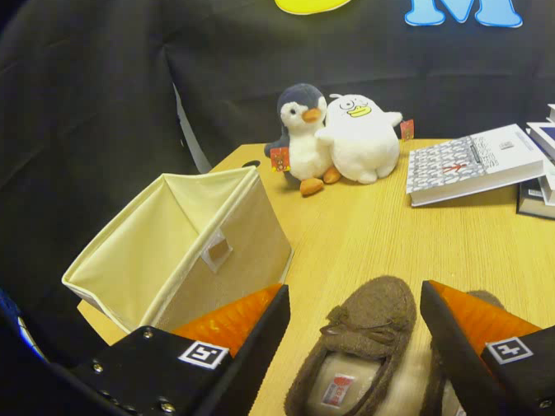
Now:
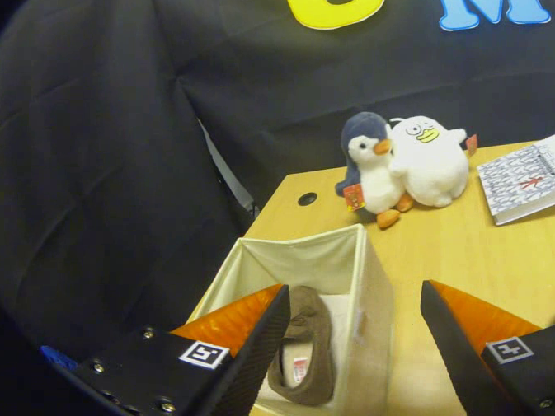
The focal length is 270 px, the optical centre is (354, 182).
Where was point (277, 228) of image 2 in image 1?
hidden
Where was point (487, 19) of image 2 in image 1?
[454, 18]
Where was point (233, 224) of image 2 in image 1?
hidden
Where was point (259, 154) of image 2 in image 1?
[220, 122]
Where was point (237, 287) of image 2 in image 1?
[149, 220]
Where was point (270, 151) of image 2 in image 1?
[231, 121]
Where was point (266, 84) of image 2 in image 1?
[238, 59]
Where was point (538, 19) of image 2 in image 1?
[508, 23]
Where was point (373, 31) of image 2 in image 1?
[342, 20]
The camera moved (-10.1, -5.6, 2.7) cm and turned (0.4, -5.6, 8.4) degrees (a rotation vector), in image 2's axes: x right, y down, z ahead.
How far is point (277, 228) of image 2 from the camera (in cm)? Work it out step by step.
In image 1: hidden, so can't triangulate
Estimated depth ≈ 64.7 cm
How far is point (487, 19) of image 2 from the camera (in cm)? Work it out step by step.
In image 1: (454, 18)
Lens distortion: too large to triangulate
Estimated depth ≈ 53.0 cm
